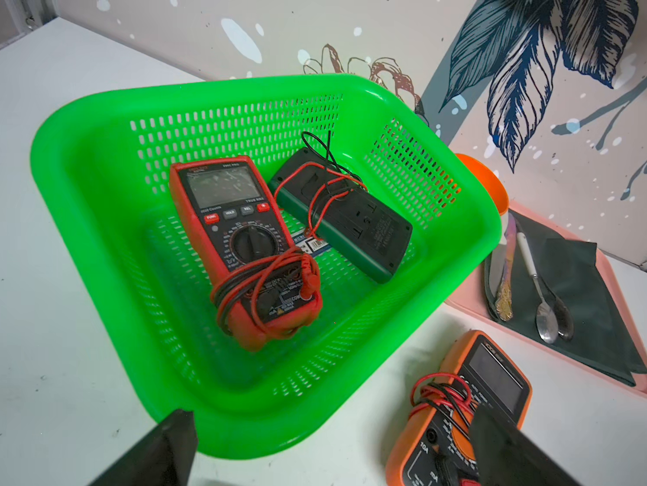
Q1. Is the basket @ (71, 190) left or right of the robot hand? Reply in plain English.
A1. In the photo, the basket is found to the left of the gripper.

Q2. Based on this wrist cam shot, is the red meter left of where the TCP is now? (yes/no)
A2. yes

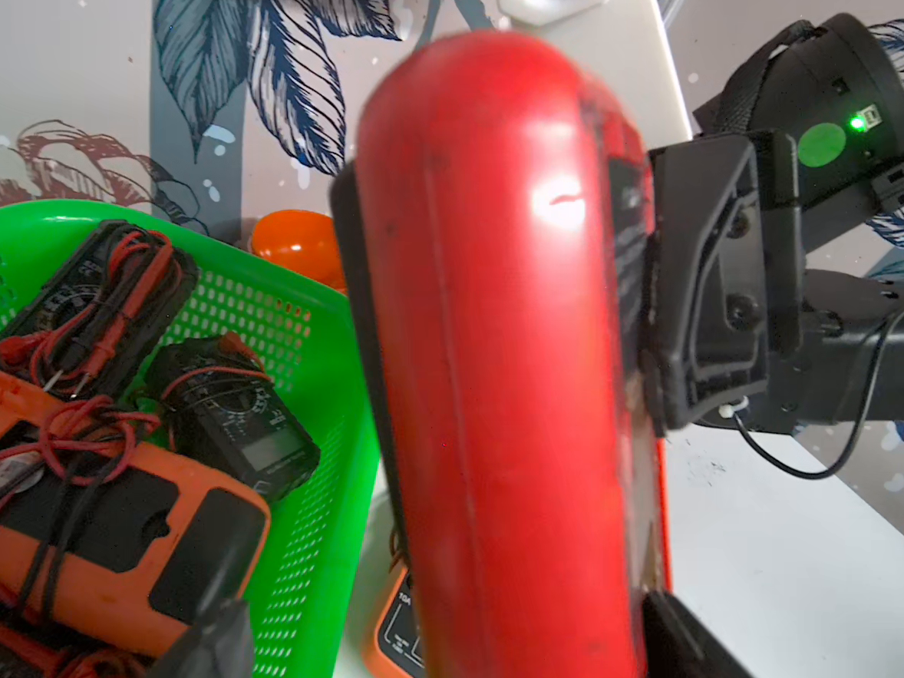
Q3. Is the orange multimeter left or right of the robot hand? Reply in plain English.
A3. In the photo, the orange multimeter is found to the left of the gripper.

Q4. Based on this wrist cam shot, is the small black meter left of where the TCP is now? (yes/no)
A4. yes

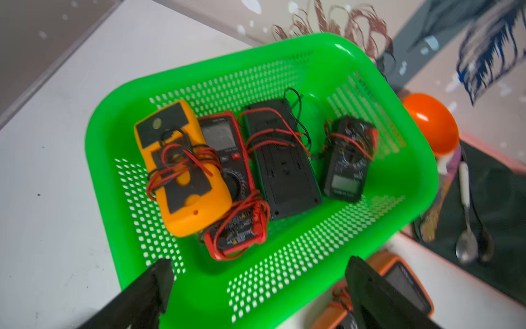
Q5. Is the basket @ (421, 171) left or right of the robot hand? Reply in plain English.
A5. In the photo, the basket @ (421, 171) is found to the right of the gripper.

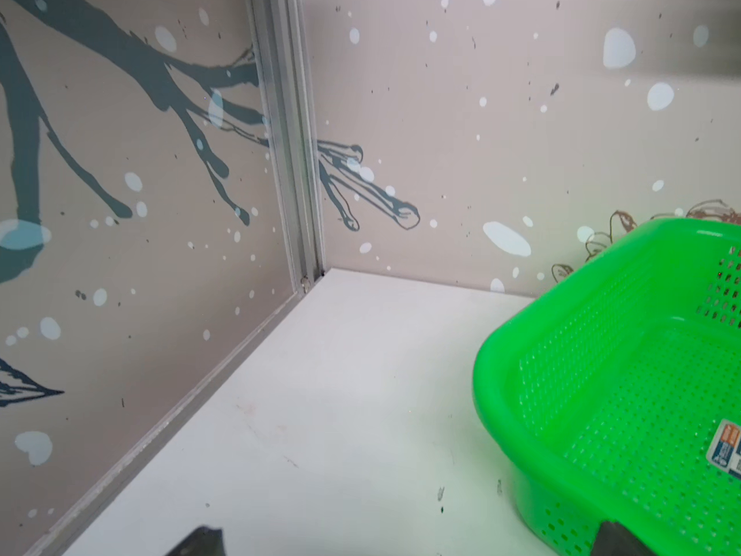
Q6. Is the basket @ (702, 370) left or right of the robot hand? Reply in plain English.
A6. In the photo, the basket @ (702, 370) is found to the right of the gripper.

